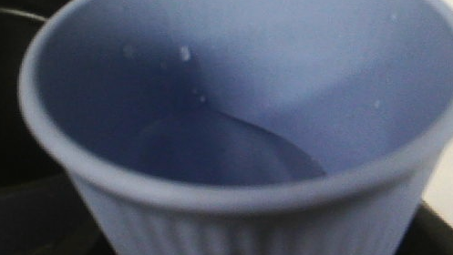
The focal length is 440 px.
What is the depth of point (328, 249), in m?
0.070
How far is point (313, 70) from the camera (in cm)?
14.0
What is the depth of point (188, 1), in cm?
13.0
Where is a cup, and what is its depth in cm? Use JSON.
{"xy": [249, 111], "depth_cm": 15.2}
